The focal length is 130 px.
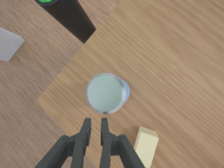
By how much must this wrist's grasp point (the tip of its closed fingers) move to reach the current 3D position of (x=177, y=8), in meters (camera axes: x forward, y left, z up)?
(0.110, -0.159, 0.213)

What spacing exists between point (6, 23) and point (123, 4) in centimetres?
150.4

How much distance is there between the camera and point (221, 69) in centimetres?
26.0

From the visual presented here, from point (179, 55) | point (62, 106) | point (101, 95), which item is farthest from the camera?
point (62, 106)

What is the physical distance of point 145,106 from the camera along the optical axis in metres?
0.283

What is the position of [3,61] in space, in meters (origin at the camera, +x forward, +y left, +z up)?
(1.272, 1.062, 0.224)

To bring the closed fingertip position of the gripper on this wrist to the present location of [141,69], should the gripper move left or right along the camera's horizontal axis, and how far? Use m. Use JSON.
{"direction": "right", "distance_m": 0.086}

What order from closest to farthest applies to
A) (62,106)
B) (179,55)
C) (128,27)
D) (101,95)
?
(101,95) → (179,55) → (128,27) → (62,106)

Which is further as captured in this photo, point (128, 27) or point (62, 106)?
point (62, 106)

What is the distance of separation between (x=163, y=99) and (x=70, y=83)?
21.7 cm

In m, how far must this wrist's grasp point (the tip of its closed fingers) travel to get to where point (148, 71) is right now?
0.172

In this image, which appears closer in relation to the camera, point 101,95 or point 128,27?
point 101,95

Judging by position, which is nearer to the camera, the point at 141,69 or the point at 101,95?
the point at 101,95

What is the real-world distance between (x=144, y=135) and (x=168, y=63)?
155 millimetres

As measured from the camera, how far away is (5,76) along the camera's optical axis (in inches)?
49.70

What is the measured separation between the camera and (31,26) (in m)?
1.231

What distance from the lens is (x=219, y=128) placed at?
0.257 meters

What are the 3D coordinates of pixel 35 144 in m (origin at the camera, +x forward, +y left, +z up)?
(1.179, 0.691, -0.545)

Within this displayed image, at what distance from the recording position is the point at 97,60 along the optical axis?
0.305 meters

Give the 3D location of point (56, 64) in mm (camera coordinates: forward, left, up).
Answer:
(1171, 497, 171)

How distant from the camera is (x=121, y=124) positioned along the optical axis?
0.290 metres

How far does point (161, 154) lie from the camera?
10.77 inches

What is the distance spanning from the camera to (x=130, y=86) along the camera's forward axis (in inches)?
11.42

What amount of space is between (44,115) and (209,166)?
1.224 metres

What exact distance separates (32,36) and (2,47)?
0.257m

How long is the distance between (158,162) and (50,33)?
4.228 feet
